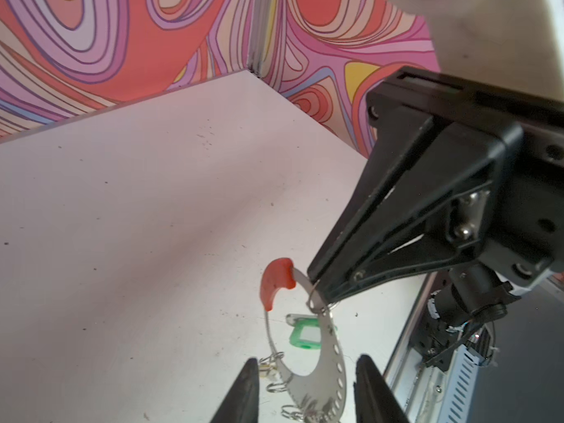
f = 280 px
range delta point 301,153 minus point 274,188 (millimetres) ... 91
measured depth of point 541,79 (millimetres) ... 87
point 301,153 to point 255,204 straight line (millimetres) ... 203
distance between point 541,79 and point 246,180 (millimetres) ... 527
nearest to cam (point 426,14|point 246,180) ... point 426,14
